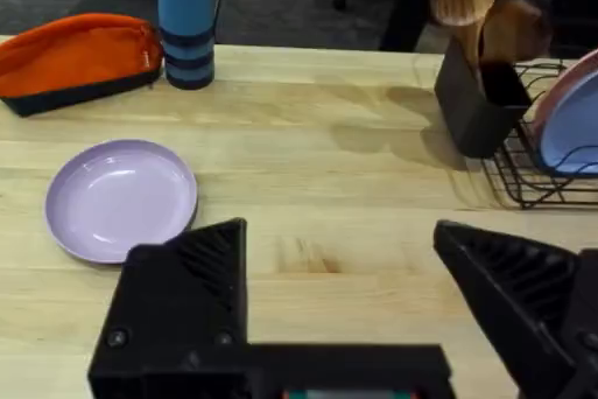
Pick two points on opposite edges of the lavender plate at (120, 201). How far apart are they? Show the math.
Physical span ≈ 17.6 cm
Edge pixels: (50, 231), (186, 166)
Span in pixels = sqrt((186 - 50)^2 + (231 - 166)^2) = 151 px
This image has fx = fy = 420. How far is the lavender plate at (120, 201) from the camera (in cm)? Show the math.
Distance = focal length * physical span / span in pixels = 420 * 17.6 / 151 = 49.0 cm
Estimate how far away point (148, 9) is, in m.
1.329
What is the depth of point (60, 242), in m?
0.469
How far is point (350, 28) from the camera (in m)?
2.183
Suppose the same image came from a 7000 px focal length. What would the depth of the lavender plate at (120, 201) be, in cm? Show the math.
Distance = focal length * physical span / span in pixels = 7000 * 17.6 / 151 = 815.9 cm
